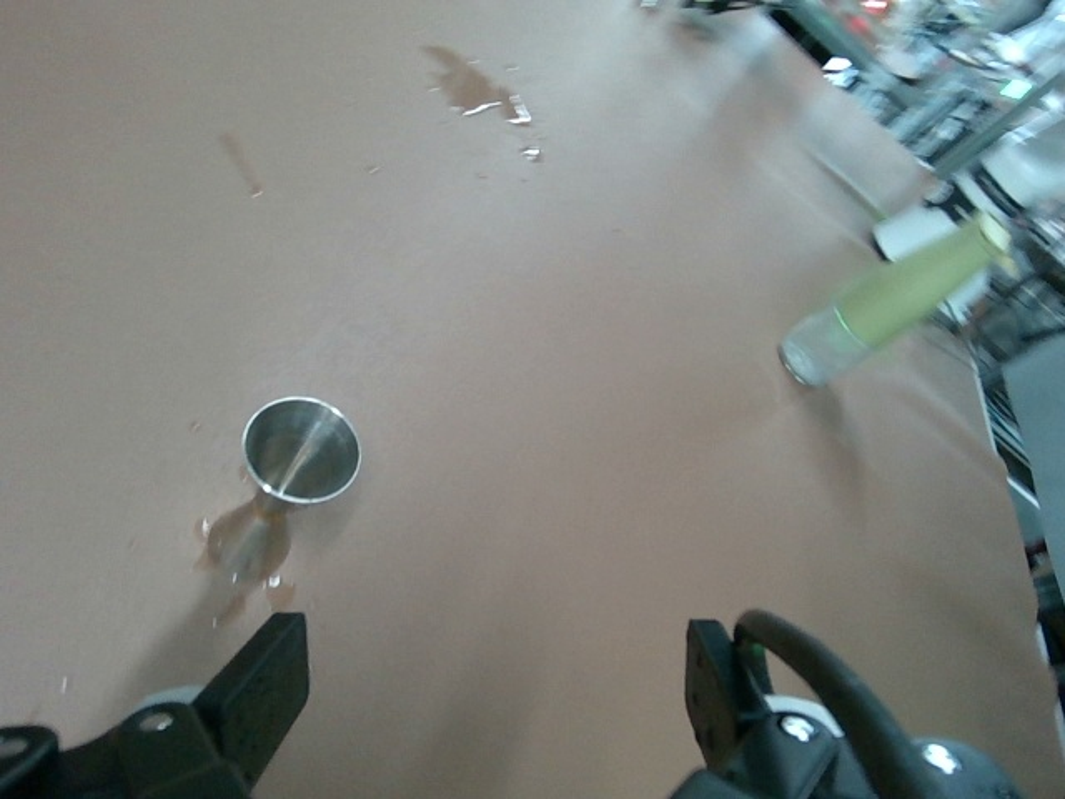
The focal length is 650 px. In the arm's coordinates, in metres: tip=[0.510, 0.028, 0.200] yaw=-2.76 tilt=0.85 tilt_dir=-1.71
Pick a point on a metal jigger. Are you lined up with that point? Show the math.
Metal jigger: at (302, 445)
Where the gripper would land if lowered straight down: (309, 754)
Offset right in the image ~ -0.047 m
Offset up in the image ~ 0.106 m
Image right, in the arm's axes = (cos(yaw), sin(yaw)) = (cos(-2.76), sin(-2.76)) = (-0.928, -0.372)
Image up, in the arm's axes = (-sin(yaw), cos(yaw)) = (0.372, -0.928)
Move = offset right * image right + offset up * image up = -0.047 * (-0.928, -0.372) + 0.106 * (0.372, -0.928) = (0.083, -0.081) m
New position = tip + move = (0.510, 0.028) + (0.083, -0.081) = (0.593, -0.053) m
Length of the move = sqrt(0.083**2 + (-0.081)**2) = 0.116 m
Lined up (within 0.02 m)? 0.116 >= 0.02, so no
